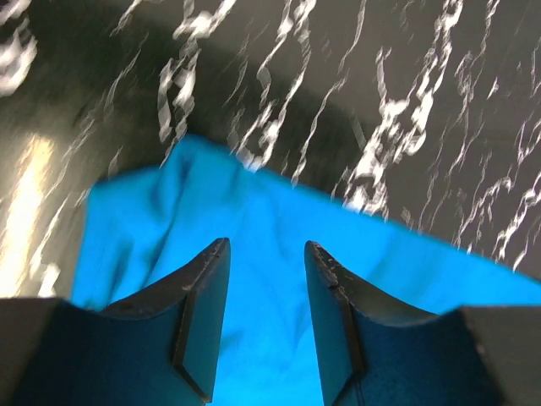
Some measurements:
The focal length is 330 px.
Input: depth of point <335, 247>
[millimeters]
Output: About 277 mm
Input: Find the depth of point <455, 20>. [millimeters]
Output: About 270 mm
Input: What's the depth of point <170, 210> in this frame? [millimeters]
Output: About 197 mm
Input: Tell me the distance between point <455, 20> and point <201, 370>. [millimeters]
Output: About 318 mm
Input: Who's closer to the camera, point <201, 370> or point <226, 313>?
Output: Point <201, 370>
Input: What's the distance from my viewpoint to point <472, 114>? [millimeters]
Output: About 304 mm
Input: Under 81 mm from the camera, point <37, 142>? Reply YES or NO.
Output: NO
